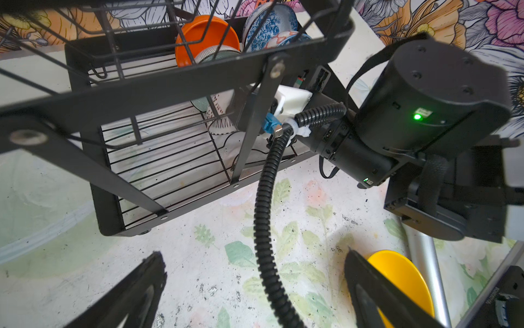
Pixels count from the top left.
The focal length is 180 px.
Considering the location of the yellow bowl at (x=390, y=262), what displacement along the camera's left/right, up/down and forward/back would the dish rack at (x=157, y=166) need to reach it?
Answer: Right: 35.9 cm; down: 13.2 cm; back: 2.3 cm.
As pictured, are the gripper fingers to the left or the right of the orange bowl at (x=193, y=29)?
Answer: Right.
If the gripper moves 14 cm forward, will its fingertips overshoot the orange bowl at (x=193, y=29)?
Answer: No.
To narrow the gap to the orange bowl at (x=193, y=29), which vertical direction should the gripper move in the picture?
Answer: Up.
